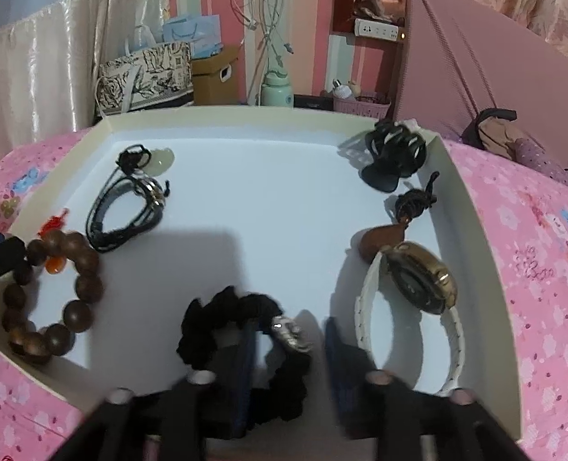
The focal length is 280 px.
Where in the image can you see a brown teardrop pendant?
(379, 240)

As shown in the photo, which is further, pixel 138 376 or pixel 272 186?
pixel 272 186

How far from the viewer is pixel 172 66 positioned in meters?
0.540

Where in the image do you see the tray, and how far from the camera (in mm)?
[481, 279], 132 mm

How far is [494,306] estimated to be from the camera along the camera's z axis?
0.115 metres

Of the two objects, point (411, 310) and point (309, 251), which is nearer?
point (411, 310)

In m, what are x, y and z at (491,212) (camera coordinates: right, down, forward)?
(0.177, -0.019, 0.191)

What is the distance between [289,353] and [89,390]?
0.368ft

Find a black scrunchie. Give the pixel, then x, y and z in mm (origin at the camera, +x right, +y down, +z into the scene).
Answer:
(215, 322), at (-33, 43, 126)

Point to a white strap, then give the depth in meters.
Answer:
(420, 281), 0.121 meters

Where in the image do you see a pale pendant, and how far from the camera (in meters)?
[161, 159], 0.218 meters

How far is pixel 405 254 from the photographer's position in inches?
4.90

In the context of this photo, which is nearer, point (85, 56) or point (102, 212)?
point (102, 212)

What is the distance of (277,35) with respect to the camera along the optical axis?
2.570ft

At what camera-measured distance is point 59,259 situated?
152 mm

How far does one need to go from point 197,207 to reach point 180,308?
76 millimetres

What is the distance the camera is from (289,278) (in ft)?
0.509

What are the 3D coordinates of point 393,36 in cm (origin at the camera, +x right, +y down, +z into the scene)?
(35.1, -64.6, 70.5)

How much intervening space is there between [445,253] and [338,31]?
0.918 meters

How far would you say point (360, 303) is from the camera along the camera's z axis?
0.125 meters

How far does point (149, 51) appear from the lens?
0.499 m

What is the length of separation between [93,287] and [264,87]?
0.918 metres
